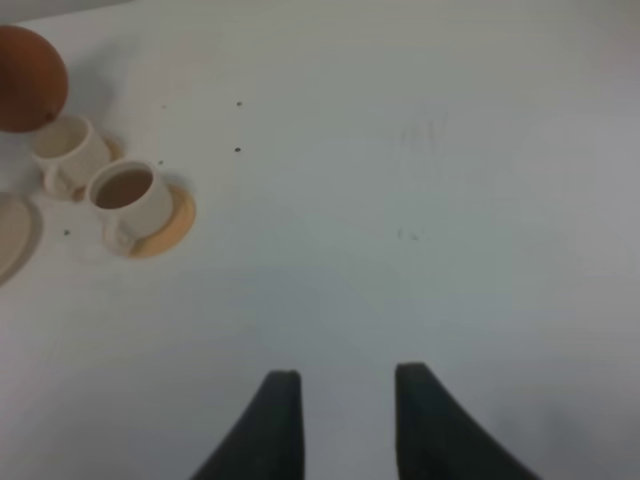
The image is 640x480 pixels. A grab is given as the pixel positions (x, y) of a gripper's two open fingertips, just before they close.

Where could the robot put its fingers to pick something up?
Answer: [[91, 235], [183, 188]]

